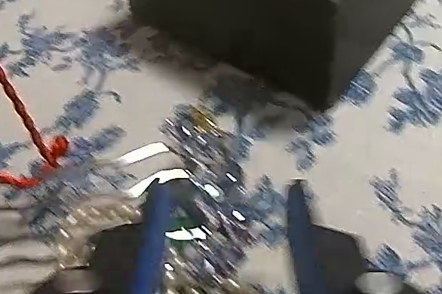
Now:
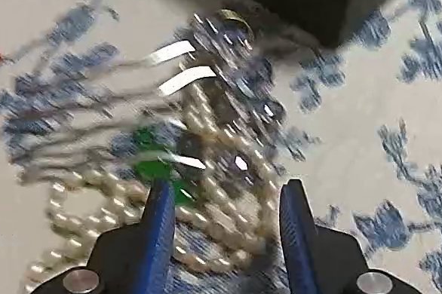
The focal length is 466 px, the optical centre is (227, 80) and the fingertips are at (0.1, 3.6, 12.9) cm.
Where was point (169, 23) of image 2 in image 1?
[168, 102]
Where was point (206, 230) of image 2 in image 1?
[221, 287]
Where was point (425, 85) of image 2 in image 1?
[412, 133]
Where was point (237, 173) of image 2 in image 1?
[243, 234]
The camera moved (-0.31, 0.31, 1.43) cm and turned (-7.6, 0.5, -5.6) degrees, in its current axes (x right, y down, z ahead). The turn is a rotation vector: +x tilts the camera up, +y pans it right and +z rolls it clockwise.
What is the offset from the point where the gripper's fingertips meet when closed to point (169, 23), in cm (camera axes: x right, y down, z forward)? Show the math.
Same point in image 1: (168, 102)
Lens distortion: small
Corrected for the turn = (168, 102) rotated by (7.6, -0.5, 5.6) degrees = (165, 34)
Parallax in y = 34 - 23 = 11 px
Pixels from centre = 34 - 80 = -46 px
Depth = (focal length * move down - pixels from centre * move ahead) / parallax = (466 * 0.31 - (-46) * 1.43) / 11 = (144.46 - (-65.78)) / 11 = 210.24 / 11 = 19.1 cm
Right of the camera = (x - centre x) * depth / focal length = (169 - 227) * 19.1 / 466 = -2.4 cm
Down from the camera = (y - centre y) * depth / focal length = (23 - 80) * 19.1 / 466 = -2.3 cm
From the fingertips = (right, down, depth) - fingertips = (-2.4, -2.3, 19.1) - (0.1, 3.6, 12.9) = (-2.5, -5.9, 6.2) cm
Is that point where the fingertips would close? no
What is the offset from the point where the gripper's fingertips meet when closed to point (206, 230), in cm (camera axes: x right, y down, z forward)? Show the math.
Same point in image 1: (221, 287)
Lens distortion: too large to triangulate
Depth ≈ 13.5 cm
Right of the camera ≈ -0.6 cm
Down from the camera ≈ 4.5 cm
From the fingertips = (right, down, depth) - fingertips = (-0.6, 4.5, 13.5) - (0.1, 3.6, 12.9) = (-0.7, 0.9, 0.6) cm
Is that point where the fingertips would close? yes
